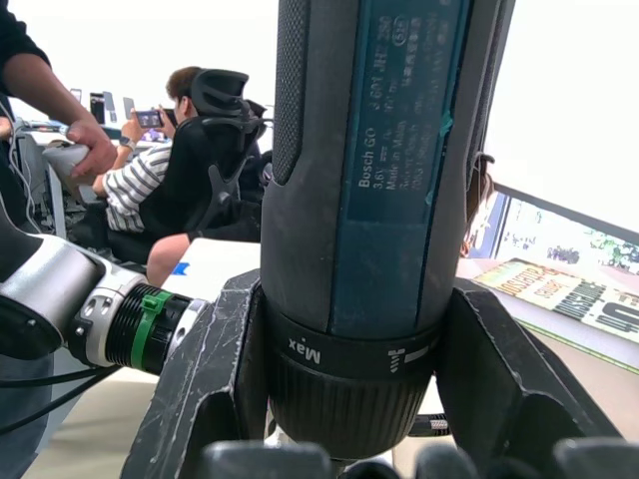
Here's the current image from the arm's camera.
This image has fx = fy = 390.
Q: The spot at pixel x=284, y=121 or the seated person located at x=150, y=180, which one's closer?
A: The spot at pixel x=284, y=121.
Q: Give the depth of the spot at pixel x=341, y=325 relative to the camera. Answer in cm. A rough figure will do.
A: 7 cm.
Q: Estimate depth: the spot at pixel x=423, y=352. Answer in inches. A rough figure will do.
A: 3 in.
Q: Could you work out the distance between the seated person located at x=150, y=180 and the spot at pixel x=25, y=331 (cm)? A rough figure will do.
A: 118 cm.
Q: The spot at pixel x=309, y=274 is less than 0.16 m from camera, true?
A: Yes.
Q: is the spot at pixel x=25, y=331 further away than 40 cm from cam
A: No.
